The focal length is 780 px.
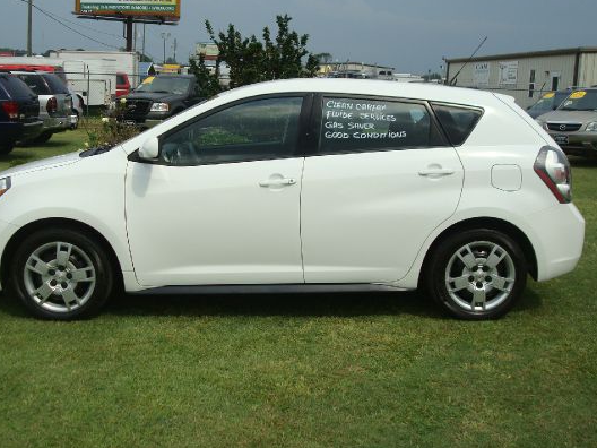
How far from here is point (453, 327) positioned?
5414mm

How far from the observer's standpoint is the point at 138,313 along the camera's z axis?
5.57 metres

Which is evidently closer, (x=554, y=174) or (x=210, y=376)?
(x=210, y=376)

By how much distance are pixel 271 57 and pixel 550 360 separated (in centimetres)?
948

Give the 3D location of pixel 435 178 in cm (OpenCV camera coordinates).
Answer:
(94, -31, 531)

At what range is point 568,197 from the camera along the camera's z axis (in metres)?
5.45

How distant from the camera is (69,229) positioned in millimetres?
5208

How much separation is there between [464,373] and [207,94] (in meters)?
10.6

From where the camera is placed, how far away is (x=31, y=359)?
465 cm

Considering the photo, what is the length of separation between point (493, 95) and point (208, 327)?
8.72ft

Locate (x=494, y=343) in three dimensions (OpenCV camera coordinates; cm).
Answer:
(128, 78, 512)

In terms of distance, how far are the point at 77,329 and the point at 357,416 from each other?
2.15m

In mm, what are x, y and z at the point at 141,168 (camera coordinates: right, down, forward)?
(-1059, -378, 5210)

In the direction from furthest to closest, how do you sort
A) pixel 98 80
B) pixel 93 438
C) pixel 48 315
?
pixel 98 80
pixel 48 315
pixel 93 438

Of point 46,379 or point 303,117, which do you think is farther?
point 303,117

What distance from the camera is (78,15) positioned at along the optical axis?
1830 inches

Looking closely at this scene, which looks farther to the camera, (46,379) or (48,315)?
(48,315)

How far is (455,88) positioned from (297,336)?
6.98 ft

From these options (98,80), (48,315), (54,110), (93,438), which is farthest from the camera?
(98,80)

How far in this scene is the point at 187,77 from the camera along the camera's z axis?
21.2 metres

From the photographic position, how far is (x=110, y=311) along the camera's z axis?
5609mm

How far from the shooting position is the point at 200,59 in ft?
45.7

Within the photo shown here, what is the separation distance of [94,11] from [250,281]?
146 ft
